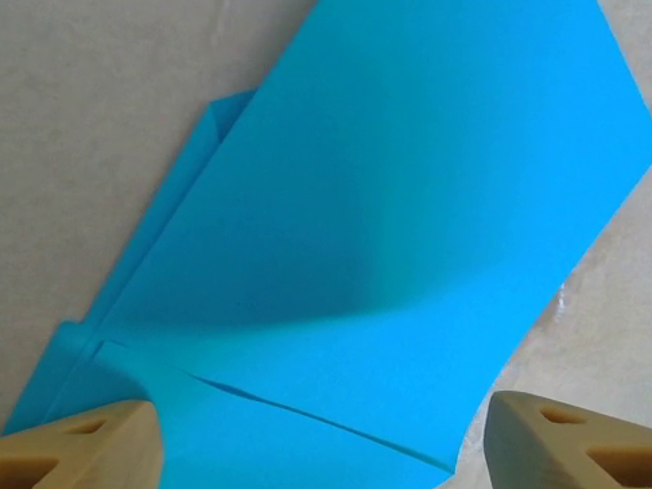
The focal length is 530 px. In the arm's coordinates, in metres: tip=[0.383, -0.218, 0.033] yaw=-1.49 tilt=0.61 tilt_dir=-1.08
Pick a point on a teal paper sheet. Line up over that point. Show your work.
Teal paper sheet: pixel (399, 214)
Spot straight below the gripper: (278, 382)
Gap right in the image ~ 0.027 m
Gap up in the image ~ 0.033 m
Image right, in the arm's axes = (cos(yaw), sin(yaw)) = (cos(-1.49), sin(-1.49)) = (0.081, -0.997)
Image up, in the arm's axes = (-sin(yaw), cos(yaw)) = (0.997, 0.081)
Move = gap right * image right + gap up * image up = 0.027 * (0.081, -0.997) + 0.033 * (0.997, 0.081) = (0.035, -0.024) m
New position = tip + move = (0.383, -0.218) + (0.035, -0.024) = (0.418, -0.242) m
Length of the move = sqrt(0.035**2 + (-0.024)**2) = 0.042 m
Already lined up (within 0.02 m)? 0.042 >= 0.02, so no
